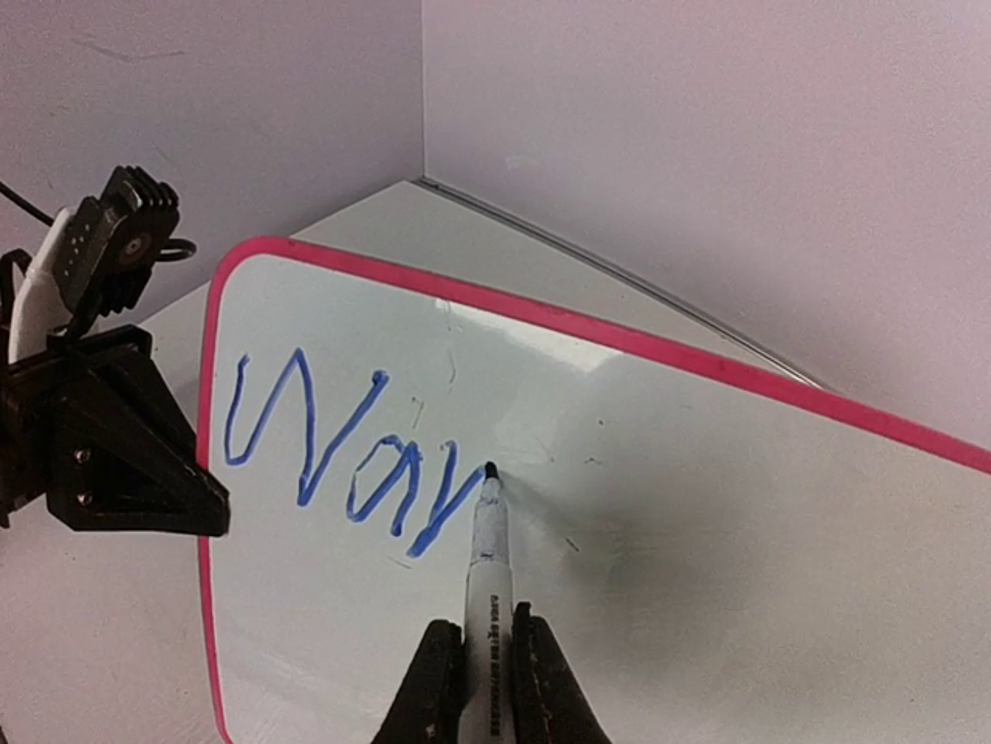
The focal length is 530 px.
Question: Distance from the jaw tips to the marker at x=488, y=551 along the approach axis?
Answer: 2.3 cm

